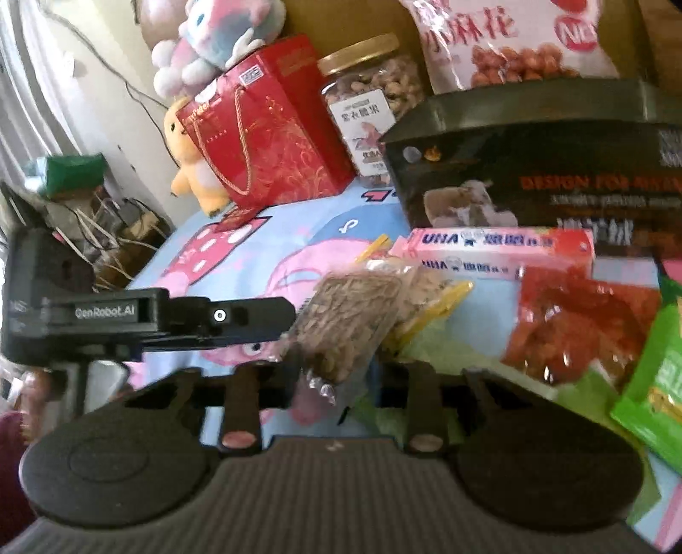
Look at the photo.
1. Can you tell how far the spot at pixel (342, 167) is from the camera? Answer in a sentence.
Along the camera's viewing axis, the spot at pixel (342, 167) is 36.8 centimeters out.
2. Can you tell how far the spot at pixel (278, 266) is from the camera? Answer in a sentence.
Along the camera's viewing axis, the spot at pixel (278, 266) is 29.3 centimeters out.
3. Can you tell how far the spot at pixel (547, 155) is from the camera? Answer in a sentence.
Along the camera's viewing axis, the spot at pixel (547, 155) is 12.1 centimeters out.
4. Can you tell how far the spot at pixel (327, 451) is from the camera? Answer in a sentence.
Along the camera's viewing axis, the spot at pixel (327, 451) is 5.4 centimeters out.
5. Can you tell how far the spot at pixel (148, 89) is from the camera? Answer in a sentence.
Along the camera's viewing axis, the spot at pixel (148, 89) is 58.1 centimeters out.
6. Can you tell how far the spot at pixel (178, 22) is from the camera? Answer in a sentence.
Along the camera's viewing axis, the spot at pixel (178, 22) is 39.3 centimeters out.
